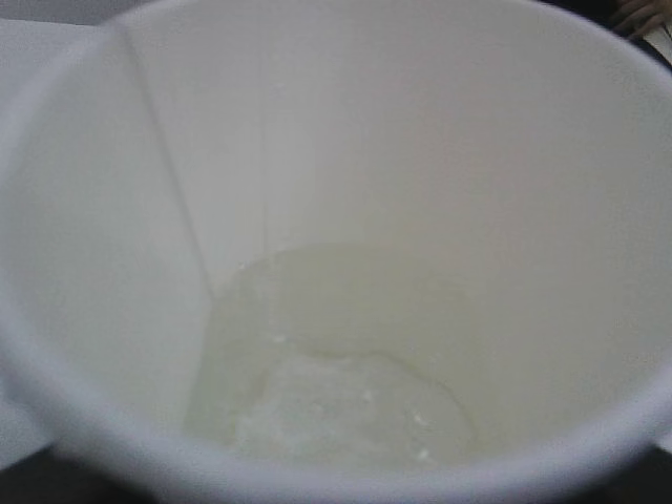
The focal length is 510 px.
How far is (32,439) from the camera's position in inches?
7.81

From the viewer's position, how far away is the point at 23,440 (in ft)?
0.65
